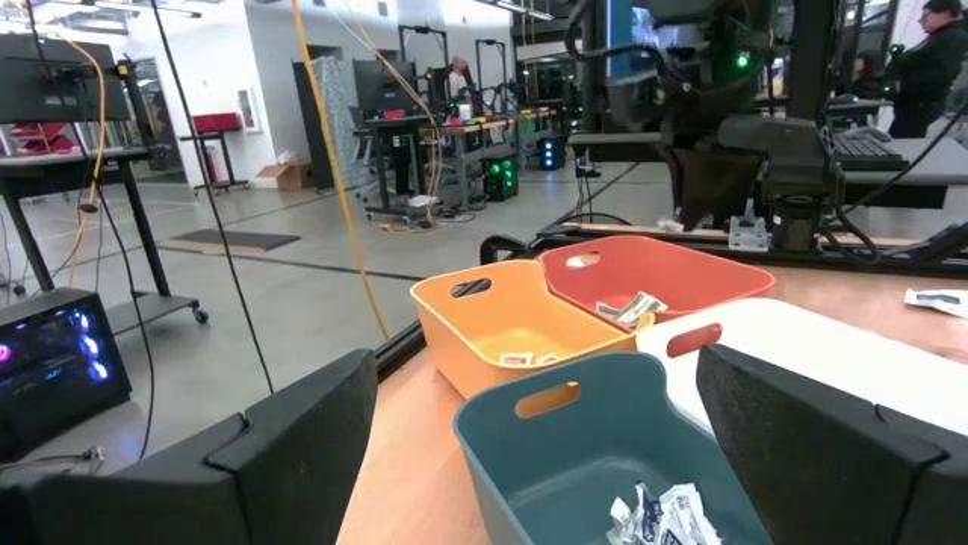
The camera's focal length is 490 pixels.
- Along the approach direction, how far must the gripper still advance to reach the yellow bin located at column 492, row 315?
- 39.1 cm
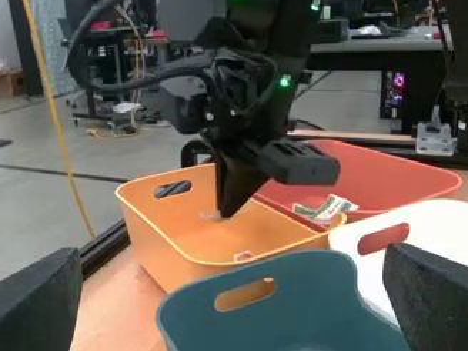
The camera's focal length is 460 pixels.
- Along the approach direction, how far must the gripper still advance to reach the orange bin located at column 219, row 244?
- 36.6 cm
